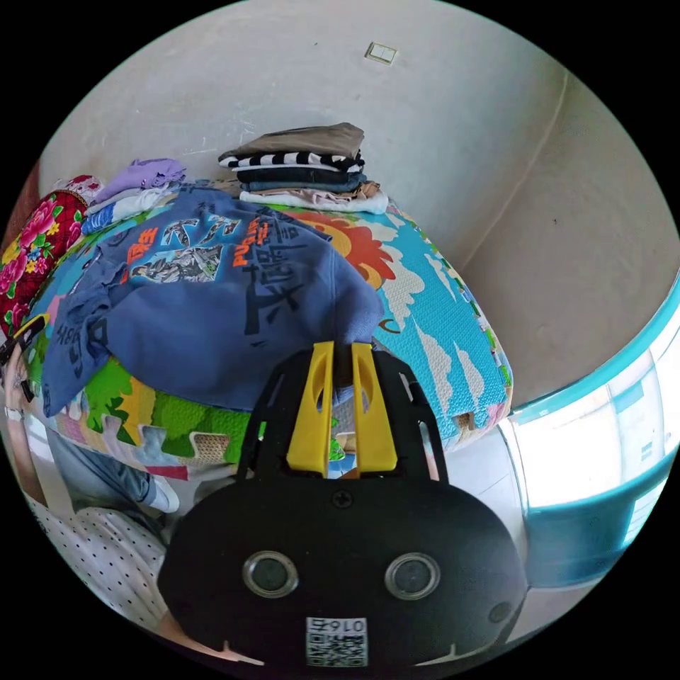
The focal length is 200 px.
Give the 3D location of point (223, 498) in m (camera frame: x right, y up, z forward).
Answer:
(-0.034, -0.044, 0.041)

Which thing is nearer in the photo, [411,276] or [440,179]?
[411,276]

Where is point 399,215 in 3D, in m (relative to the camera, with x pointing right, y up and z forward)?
(0.231, 0.519, 0.685)

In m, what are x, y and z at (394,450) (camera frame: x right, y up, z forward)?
(0.018, -0.036, 0.062)

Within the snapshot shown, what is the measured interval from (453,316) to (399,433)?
0.39m

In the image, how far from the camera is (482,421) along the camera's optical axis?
270mm

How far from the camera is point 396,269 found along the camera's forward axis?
1.400 ft

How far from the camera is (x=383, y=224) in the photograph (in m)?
0.59

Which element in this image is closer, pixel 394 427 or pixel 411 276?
pixel 394 427

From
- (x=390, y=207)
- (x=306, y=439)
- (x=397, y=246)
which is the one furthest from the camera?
(x=390, y=207)

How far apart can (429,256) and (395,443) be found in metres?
0.58

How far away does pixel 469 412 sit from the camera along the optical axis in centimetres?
27.9

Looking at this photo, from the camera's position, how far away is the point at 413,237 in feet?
1.86

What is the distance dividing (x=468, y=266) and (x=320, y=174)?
1486mm

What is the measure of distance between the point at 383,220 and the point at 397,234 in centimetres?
10.2

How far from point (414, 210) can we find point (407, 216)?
411 millimetres

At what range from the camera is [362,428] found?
0.07 m

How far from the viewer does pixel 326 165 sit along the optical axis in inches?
17.55

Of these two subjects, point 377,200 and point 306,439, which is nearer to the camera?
point 306,439

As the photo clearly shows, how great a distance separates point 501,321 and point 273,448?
1.69 m

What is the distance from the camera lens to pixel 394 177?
2.709 feet

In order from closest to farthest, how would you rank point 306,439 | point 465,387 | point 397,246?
point 306,439
point 465,387
point 397,246

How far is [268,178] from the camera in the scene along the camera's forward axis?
1.564 ft
